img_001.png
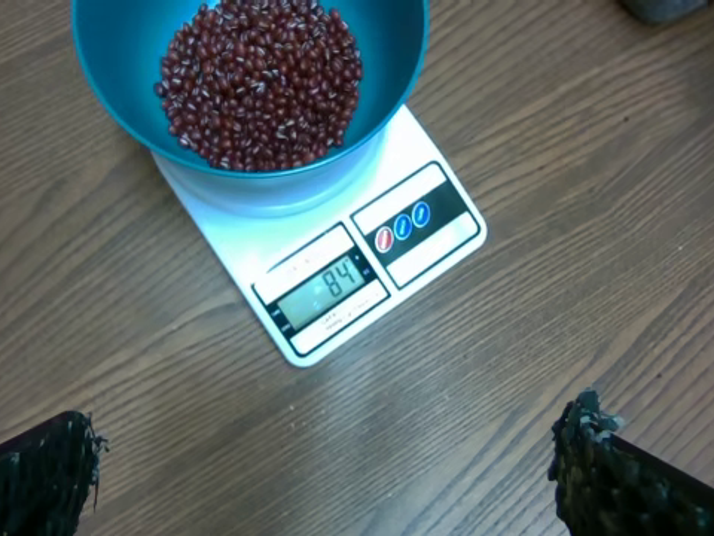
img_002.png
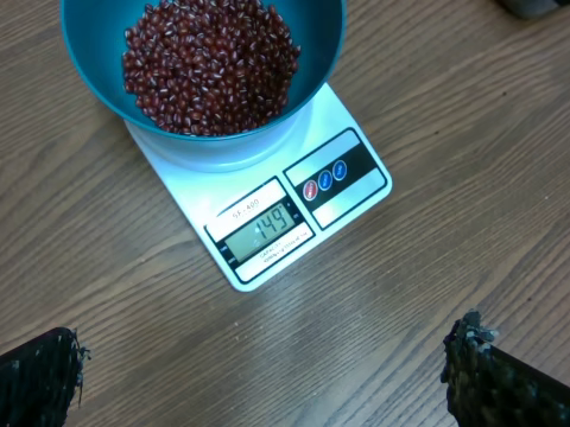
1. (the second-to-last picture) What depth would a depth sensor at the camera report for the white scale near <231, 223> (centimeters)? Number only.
28.6
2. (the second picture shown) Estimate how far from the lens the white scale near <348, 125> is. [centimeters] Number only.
30.8
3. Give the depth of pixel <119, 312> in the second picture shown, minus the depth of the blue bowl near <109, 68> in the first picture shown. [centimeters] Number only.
5.7
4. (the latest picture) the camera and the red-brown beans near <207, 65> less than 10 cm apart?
No
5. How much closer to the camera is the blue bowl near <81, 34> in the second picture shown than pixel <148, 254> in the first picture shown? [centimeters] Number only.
7.6
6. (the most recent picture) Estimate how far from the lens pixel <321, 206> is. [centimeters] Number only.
30.0
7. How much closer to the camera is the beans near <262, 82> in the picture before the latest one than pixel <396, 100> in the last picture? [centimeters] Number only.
6.9
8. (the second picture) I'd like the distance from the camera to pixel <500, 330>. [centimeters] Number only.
31.9
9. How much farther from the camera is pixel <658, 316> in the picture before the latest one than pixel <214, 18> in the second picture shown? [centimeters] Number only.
6.2
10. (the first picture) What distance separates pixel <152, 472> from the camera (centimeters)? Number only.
27.9
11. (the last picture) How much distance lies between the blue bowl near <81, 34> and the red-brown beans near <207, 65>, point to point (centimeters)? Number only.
7.8
